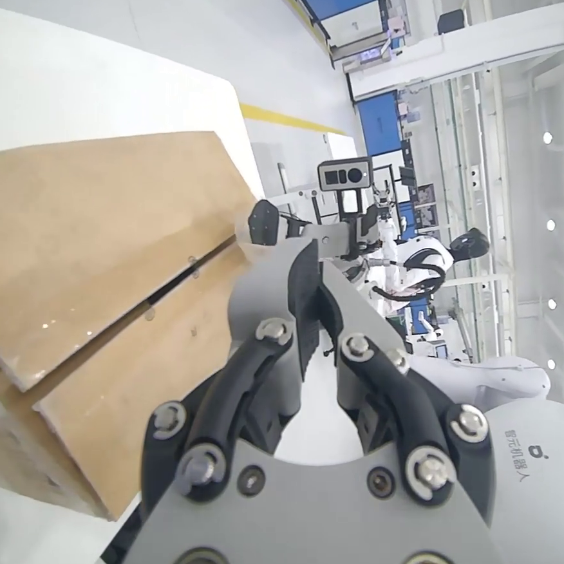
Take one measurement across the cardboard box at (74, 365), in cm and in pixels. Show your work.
Actual size ≈ 24.8 cm
Edge pixels: (74, 142), (74, 508)
Size in pixels = 508 − 142 = 366 px
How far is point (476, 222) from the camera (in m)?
6.309
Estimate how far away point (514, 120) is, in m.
5.500
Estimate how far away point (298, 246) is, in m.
0.121
